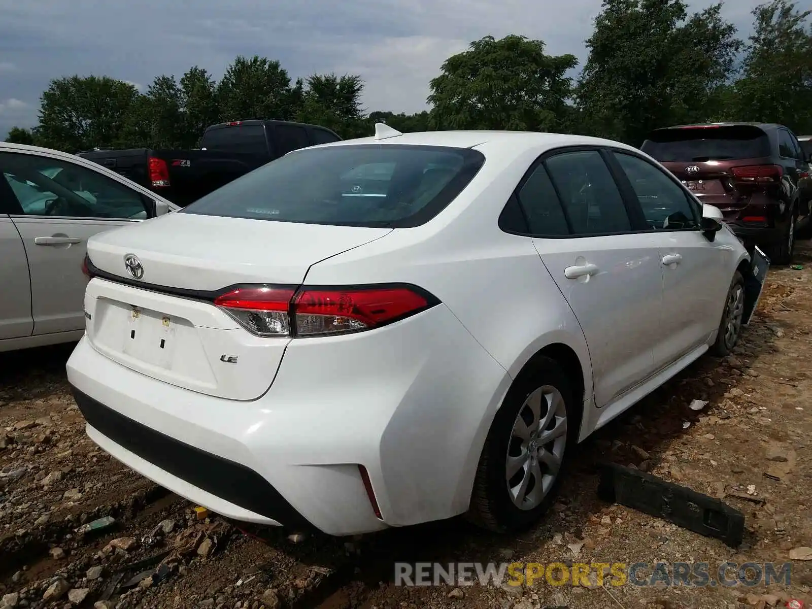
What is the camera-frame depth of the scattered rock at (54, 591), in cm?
216.0
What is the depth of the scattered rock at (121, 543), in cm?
242.8
